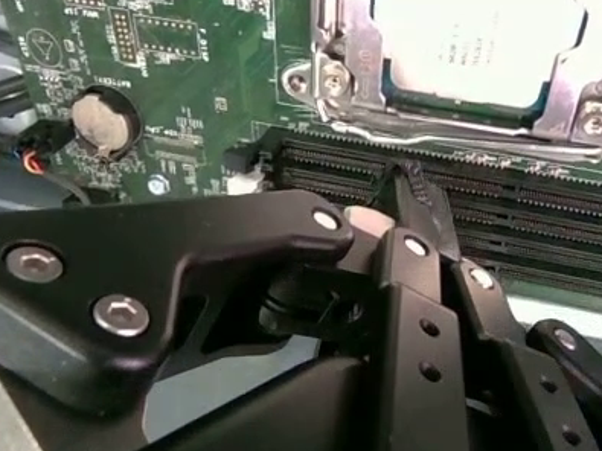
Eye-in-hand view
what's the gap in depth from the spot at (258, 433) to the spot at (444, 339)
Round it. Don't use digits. Two centimetres
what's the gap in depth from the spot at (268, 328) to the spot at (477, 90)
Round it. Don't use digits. Four centimetres
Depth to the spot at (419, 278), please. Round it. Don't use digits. Eleven centimetres
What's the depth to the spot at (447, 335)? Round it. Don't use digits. Nine centimetres
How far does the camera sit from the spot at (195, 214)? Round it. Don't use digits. Ten centimetres
